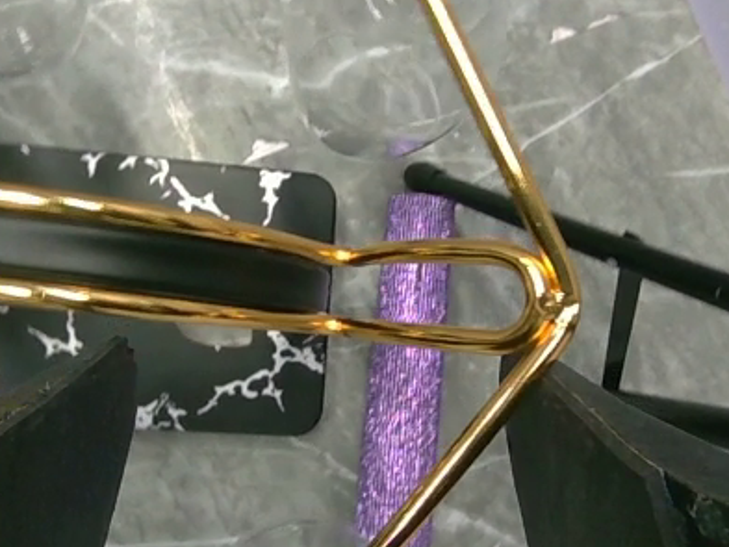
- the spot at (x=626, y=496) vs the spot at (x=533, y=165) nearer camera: the spot at (x=626, y=496)
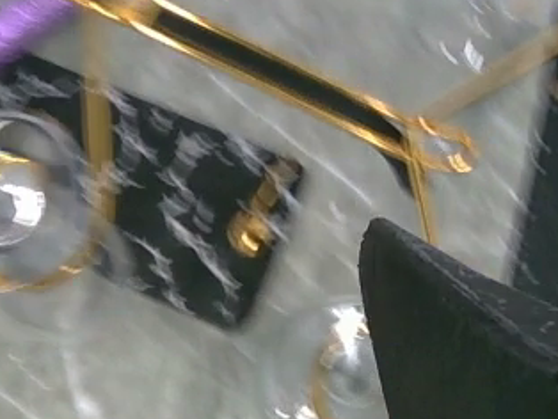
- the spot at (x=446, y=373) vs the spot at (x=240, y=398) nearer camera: the spot at (x=446, y=373)
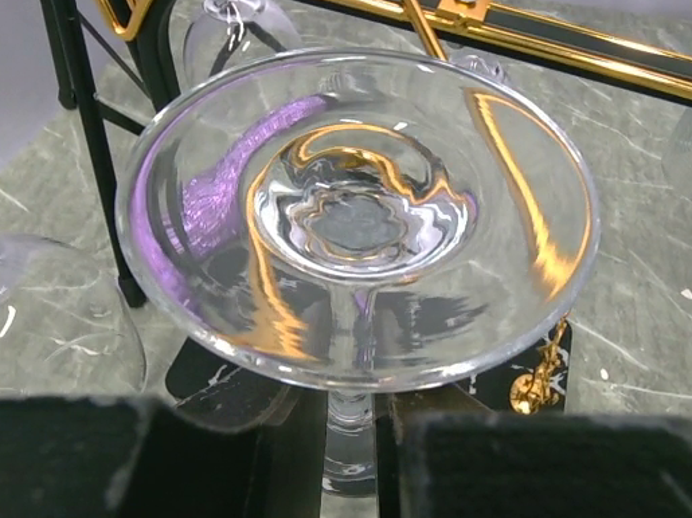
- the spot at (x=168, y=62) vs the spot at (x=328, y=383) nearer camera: the spot at (x=328, y=383)
